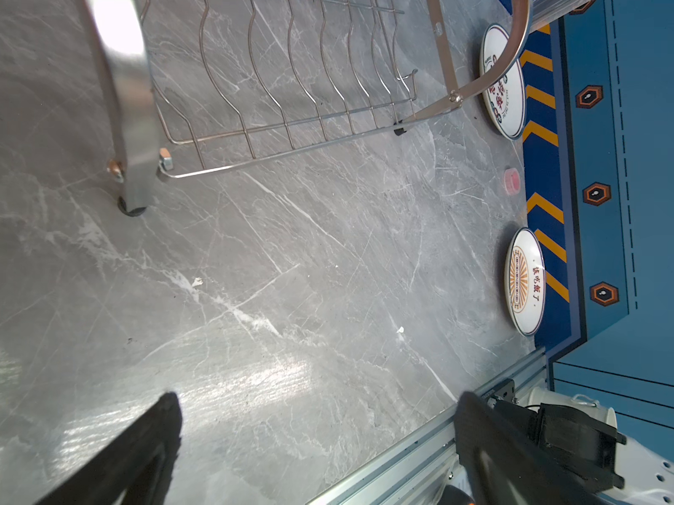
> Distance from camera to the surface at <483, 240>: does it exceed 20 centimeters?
yep
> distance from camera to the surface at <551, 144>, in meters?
0.681 meters
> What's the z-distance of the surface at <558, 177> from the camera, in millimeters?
673 millimeters
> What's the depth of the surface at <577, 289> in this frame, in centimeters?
65.7 centimeters
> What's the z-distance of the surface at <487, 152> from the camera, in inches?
21.3 inches
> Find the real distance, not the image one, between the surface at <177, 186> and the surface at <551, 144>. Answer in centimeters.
79.9 centimeters
